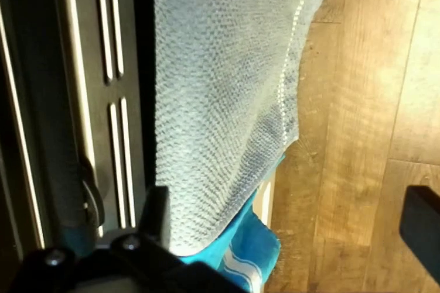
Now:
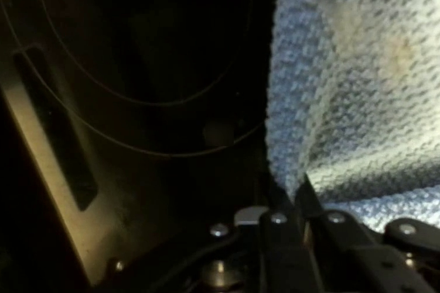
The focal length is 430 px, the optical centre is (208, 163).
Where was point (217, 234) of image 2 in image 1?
on the gripper
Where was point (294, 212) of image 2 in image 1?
on the gripper
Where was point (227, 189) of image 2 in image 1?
out of view
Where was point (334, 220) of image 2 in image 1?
on the gripper
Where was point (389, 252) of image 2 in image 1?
on the gripper
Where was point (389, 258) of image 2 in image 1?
on the gripper
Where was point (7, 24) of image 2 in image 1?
out of view
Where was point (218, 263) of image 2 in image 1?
on the gripper
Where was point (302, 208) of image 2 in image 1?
on the gripper
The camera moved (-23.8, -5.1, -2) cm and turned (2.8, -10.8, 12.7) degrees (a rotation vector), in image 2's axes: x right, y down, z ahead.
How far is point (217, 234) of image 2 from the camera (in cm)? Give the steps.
In image 1: it moves with the camera, so can't triangulate
Depth by eye ≈ 11.9 cm
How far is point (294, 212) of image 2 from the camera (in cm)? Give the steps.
In image 1: it moves with the camera, so can't triangulate
Depth by eye ≈ 13.8 cm
